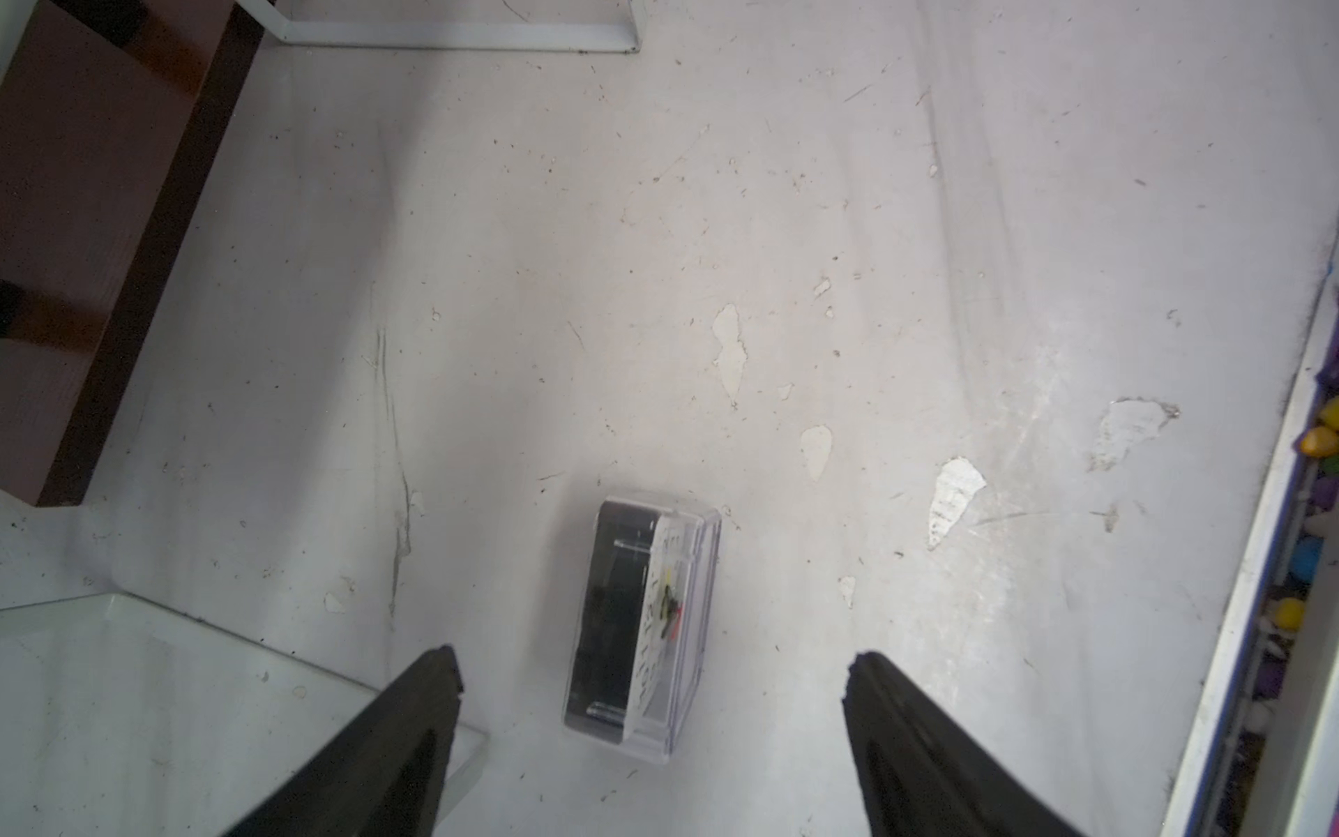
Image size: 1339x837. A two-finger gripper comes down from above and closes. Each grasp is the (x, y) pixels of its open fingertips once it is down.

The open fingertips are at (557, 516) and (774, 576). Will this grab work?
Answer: Yes

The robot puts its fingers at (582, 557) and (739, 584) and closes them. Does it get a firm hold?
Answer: Yes

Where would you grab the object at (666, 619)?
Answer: [[574, 589], [729, 624]]

